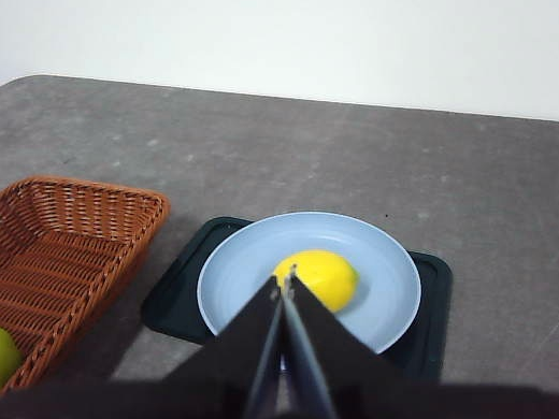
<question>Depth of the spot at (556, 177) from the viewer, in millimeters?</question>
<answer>591</answer>
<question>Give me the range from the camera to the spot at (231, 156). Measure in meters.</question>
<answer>0.679</answer>
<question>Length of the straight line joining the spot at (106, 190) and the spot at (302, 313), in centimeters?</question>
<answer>44.8</answer>
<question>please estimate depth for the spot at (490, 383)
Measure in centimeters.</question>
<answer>38.1</answer>
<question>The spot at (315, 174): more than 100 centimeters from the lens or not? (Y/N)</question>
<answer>N</answer>
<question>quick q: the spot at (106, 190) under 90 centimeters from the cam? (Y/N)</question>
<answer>Y</answer>
